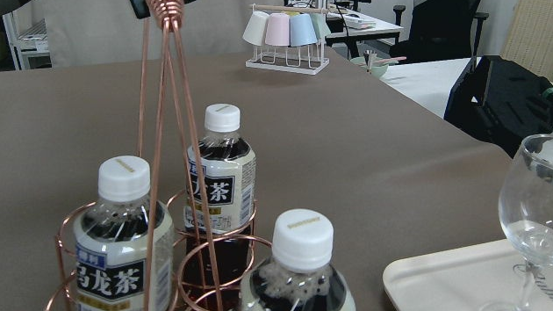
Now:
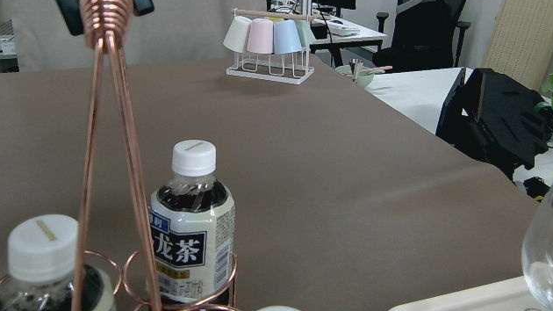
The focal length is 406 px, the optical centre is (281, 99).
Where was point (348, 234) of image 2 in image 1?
[357, 203]
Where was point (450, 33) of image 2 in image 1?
[468, 25]
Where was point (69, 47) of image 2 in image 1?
[98, 45]
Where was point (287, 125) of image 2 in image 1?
[303, 111]
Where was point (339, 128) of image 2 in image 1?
[352, 114]
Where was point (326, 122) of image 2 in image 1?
[339, 108]
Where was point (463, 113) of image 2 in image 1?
[473, 100]
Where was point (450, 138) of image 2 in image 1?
[457, 121]
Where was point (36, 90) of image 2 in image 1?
[72, 83]
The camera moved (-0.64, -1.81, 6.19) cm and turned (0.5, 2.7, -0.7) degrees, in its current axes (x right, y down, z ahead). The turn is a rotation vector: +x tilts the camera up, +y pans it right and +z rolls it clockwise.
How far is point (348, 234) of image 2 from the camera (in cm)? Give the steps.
Match in image 1: (357, 203)
Lens distortion: small
With the camera's turn undone = (357, 203) rotated by (-0.5, -2.7, 0.7) degrees = (336, 207)
Shift in y = 207 - 234 = -27 px
Pixels from centre = 207 - 99 = 108 px
Depth = (focal length × move down - pixels from centre × move ahead) / shift = (406 × (-1.81) - 108 × 6.19) / (-27) = (-734.86 - 668.52) / (-27) = -1403.38 / (-27) = 52.0 cm
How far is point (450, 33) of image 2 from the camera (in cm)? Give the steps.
Match in image 1: (468, 25)
Lens distortion: small
With the camera's turn undone = (468, 25) rotated by (-0.5, -2.7, 0.7) degrees = (446, 32)
Shift in x = 446 - 450 = -4 px, too small to triangulate
Depth ≈ 303.2 cm
